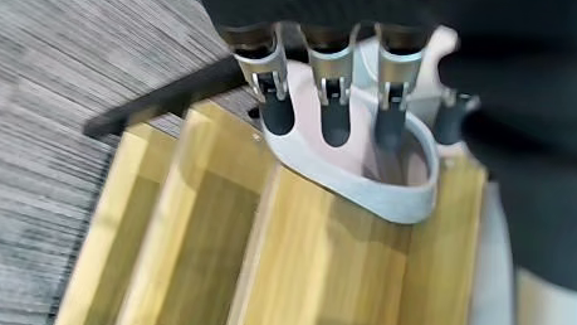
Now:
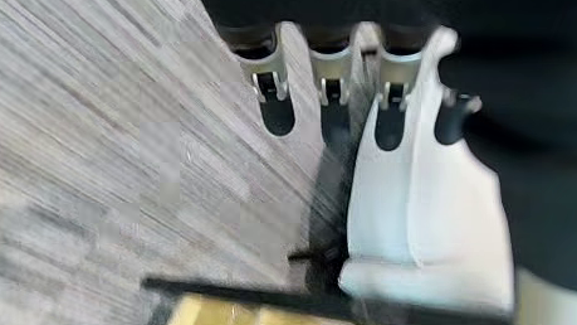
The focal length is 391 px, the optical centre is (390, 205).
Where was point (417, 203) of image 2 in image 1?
hidden
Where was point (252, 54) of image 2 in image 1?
on the gripper
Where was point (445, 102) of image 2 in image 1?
on the gripper
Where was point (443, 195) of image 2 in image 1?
hidden
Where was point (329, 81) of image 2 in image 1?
on the gripper
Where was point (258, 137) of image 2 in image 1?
out of view
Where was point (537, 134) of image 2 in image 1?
on the gripper
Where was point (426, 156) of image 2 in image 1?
out of view
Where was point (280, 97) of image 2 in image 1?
on the gripper
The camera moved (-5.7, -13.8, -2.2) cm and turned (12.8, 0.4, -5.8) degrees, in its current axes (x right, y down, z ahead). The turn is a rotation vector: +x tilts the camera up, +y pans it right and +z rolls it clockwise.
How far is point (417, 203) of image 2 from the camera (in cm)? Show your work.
In image 1: hidden, so can't triangulate
Depth ≈ 64.6 cm
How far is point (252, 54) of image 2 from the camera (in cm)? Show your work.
In image 1: it moves with the camera, so can't triangulate
Depth ≈ 12.6 cm
